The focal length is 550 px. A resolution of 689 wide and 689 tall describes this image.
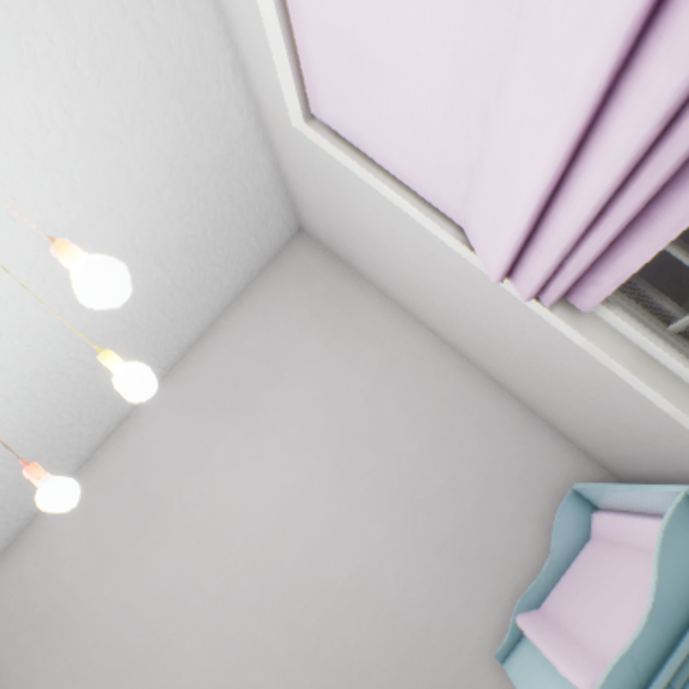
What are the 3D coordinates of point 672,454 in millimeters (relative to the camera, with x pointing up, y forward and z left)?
(-314, 1467, -938)

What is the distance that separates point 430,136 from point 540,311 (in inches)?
20.0

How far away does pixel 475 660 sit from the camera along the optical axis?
6.34 ft

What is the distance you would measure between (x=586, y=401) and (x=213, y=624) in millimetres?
1578

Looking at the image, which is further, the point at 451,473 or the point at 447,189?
the point at 451,473

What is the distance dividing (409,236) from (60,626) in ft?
6.32

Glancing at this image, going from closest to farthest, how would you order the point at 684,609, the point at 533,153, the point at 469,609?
the point at 533,153 < the point at 684,609 < the point at 469,609

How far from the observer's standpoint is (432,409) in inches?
85.8

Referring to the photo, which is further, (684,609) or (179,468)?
(179,468)

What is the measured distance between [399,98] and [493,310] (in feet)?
2.21

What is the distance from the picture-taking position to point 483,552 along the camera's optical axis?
202 centimetres

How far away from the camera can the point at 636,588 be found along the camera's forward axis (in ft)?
4.37

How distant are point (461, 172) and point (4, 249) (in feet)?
3.33

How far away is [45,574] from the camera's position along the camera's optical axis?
216 centimetres

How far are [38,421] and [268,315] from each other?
2.99 ft

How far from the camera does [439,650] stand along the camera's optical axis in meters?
1.95

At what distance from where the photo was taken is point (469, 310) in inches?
67.9

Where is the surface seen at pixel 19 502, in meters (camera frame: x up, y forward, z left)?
(-0.57, 2.04, 1.15)

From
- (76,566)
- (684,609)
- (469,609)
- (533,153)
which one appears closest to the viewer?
(533,153)

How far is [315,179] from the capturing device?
5.89 ft

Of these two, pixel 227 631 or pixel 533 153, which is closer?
pixel 533 153

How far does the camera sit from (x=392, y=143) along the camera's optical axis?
1311 mm

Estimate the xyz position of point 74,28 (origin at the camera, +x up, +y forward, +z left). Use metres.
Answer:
(0.58, 1.11, 0.49)
